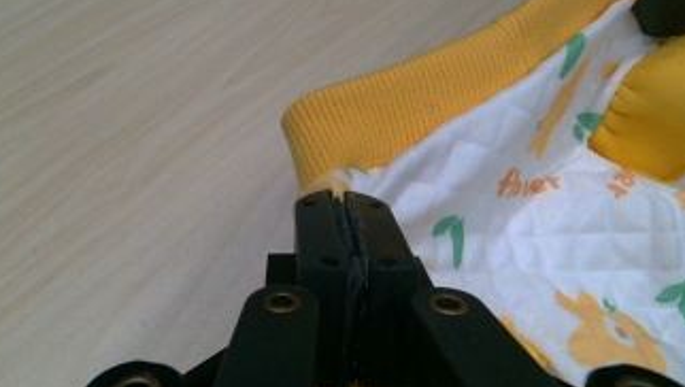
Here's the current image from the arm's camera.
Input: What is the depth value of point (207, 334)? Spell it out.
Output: Eighteen centimetres
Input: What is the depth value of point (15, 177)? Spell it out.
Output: Twenty centimetres
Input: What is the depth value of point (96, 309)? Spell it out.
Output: Eighteen centimetres
